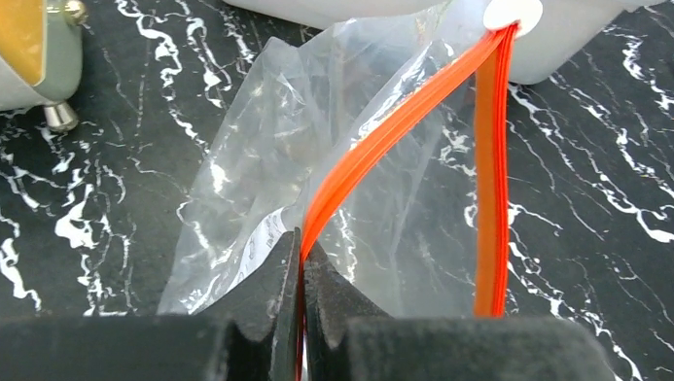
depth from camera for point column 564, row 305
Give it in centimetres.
About 36.5 centimetres from the camera.
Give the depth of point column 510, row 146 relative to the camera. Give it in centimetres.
42.7 centimetres, roughly.
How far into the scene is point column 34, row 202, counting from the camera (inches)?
Approximately 13.1 inches.
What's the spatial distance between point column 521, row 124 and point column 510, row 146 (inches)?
Looks like 1.3 inches.
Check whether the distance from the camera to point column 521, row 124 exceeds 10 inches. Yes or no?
yes
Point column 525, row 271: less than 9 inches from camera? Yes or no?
no
